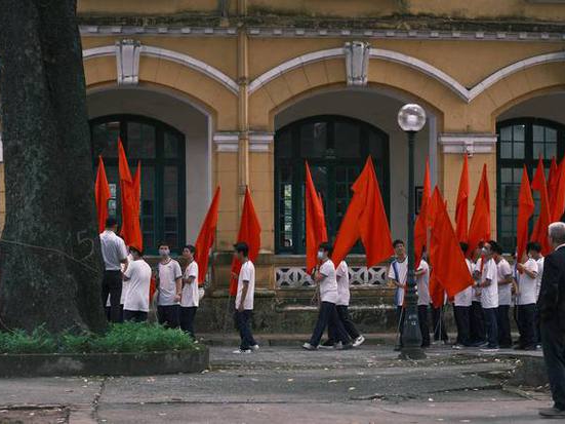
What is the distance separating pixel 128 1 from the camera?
26021 millimetres

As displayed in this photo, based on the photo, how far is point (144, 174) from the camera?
2858 centimetres

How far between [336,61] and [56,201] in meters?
9.76

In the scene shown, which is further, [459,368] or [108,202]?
[108,202]

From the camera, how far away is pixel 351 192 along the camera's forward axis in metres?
28.9

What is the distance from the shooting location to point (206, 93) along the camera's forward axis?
86.3 feet

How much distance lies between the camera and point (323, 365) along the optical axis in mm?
19737

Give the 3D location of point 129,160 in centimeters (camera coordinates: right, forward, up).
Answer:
(-295, 2861, 99)

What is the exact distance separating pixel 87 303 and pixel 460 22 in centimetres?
1118

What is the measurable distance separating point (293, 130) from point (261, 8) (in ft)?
11.6

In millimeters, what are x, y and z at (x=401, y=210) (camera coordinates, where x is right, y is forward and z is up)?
(2337, 29103, 20)

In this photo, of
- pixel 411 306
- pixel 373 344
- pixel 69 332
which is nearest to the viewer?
pixel 69 332

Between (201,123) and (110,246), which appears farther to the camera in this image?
(201,123)

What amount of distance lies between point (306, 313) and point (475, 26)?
599 centimetres

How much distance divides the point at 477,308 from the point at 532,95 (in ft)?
16.8

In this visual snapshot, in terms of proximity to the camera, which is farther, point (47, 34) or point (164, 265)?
point (164, 265)

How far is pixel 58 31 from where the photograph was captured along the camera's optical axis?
17.8m

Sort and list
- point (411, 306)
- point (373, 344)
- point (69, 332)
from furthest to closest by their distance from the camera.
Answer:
point (373, 344), point (411, 306), point (69, 332)

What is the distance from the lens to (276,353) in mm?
22469

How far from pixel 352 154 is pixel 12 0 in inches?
498

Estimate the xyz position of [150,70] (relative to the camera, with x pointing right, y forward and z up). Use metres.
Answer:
(-2.34, 26.15, 2.50)

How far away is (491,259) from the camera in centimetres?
2364

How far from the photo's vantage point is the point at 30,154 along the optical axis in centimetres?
1761
